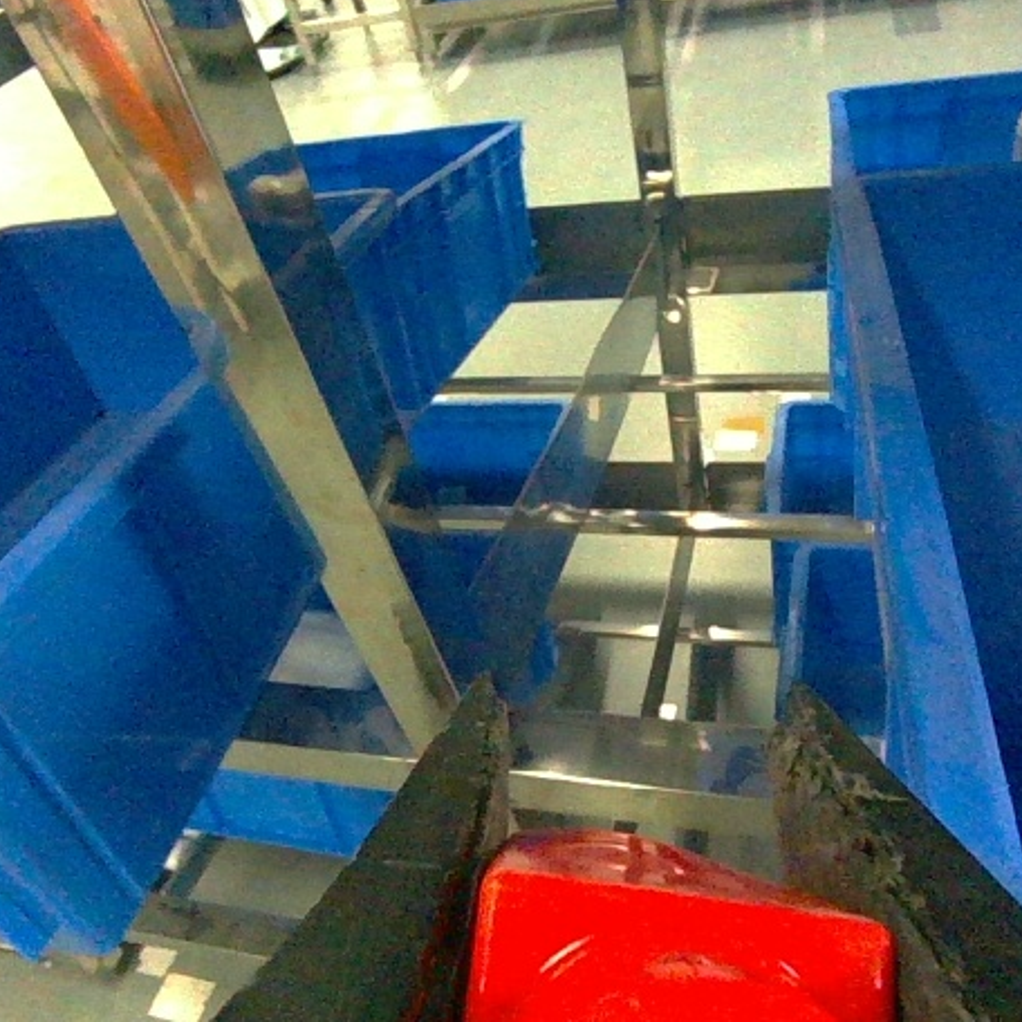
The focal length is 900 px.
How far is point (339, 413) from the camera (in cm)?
29.0
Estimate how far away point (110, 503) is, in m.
0.361
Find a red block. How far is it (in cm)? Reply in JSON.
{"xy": [675, 937], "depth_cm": 6.8}
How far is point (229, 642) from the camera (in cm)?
45.8
